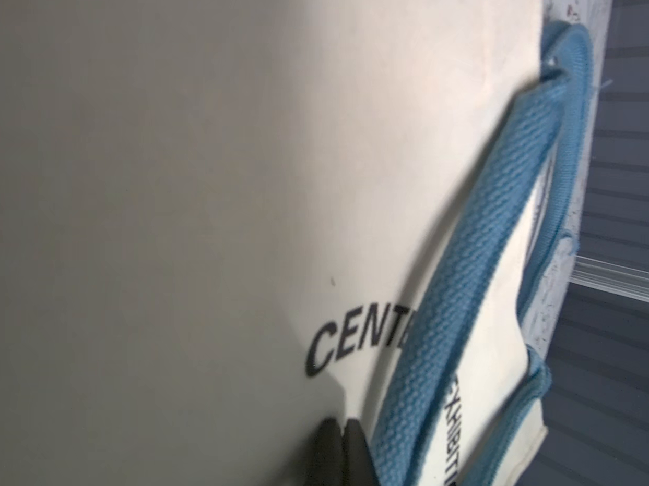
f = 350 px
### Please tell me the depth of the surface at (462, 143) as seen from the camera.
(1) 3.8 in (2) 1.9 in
(1) 3.8 in

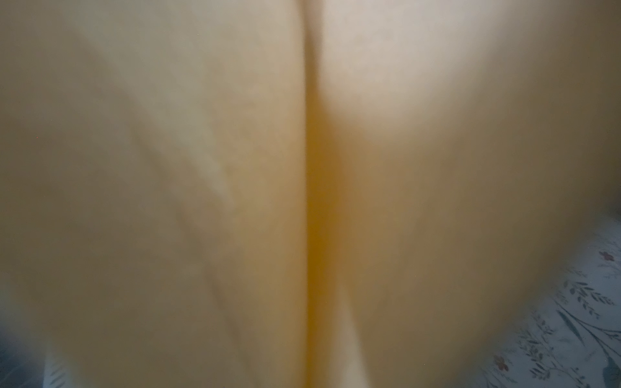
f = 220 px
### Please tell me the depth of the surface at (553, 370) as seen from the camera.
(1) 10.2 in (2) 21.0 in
(1) 10.2 in

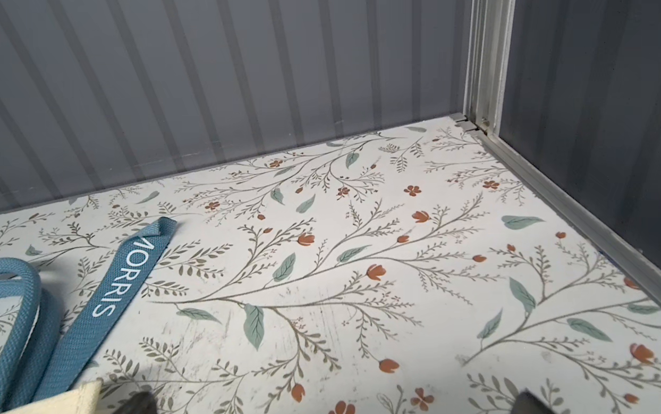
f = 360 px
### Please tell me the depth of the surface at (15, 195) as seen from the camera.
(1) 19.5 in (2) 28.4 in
(1) 19.5 in

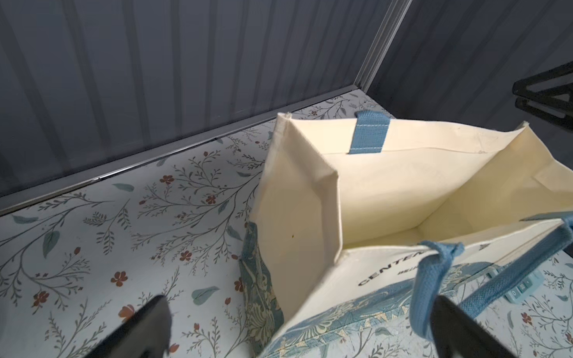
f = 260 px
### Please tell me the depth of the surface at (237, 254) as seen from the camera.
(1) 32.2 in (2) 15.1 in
(2) 15.1 in

